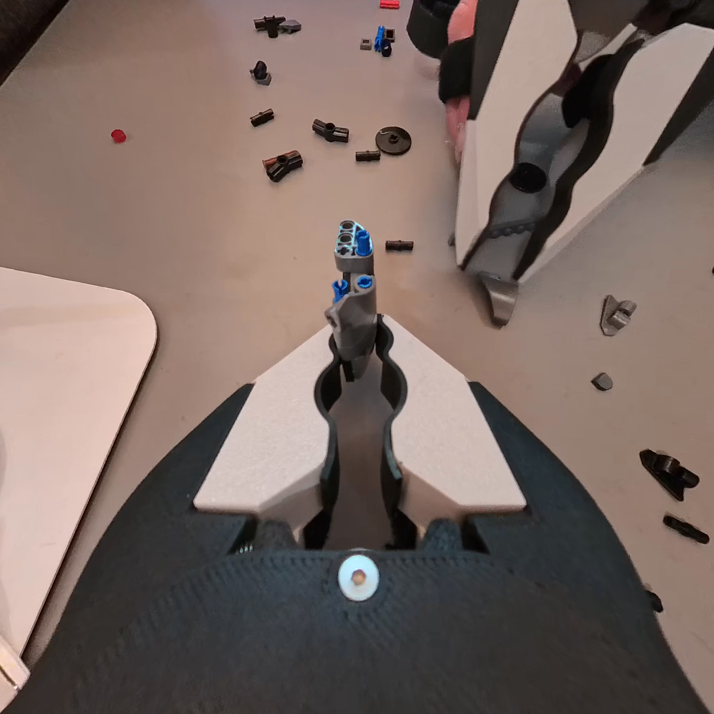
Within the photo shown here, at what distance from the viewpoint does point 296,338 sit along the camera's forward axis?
0.566 feet

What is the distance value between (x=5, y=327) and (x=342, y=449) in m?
0.183

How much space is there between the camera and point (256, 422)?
0.268 feet

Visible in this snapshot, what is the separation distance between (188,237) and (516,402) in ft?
0.671

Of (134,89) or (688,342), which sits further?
(134,89)

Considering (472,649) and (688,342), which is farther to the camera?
(688,342)

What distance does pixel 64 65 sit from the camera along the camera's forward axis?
232 millimetres

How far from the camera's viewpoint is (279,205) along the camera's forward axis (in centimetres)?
19.9

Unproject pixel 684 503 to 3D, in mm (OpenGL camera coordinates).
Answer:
(153, -69, -151)

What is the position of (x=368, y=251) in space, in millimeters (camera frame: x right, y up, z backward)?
(4, 40, -122)

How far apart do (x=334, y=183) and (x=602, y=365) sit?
0.616ft

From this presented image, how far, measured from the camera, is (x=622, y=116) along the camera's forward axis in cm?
12.3

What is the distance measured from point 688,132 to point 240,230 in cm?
31.6

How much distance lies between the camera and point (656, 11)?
0.374 feet

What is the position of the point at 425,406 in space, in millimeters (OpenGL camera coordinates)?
(18, -13, -86)

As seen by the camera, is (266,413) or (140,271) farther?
(140,271)

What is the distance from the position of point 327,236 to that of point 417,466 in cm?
15.9

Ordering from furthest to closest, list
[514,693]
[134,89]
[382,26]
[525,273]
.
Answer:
[382,26]
[134,89]
[525,273]
[514,693]

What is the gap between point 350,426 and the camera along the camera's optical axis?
15.9cm

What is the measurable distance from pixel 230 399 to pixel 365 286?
0.053 meters

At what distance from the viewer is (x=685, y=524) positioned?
0.472 ft

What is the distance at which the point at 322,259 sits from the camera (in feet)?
0.616

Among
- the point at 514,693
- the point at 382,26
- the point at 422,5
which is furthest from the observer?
the point at 382,26
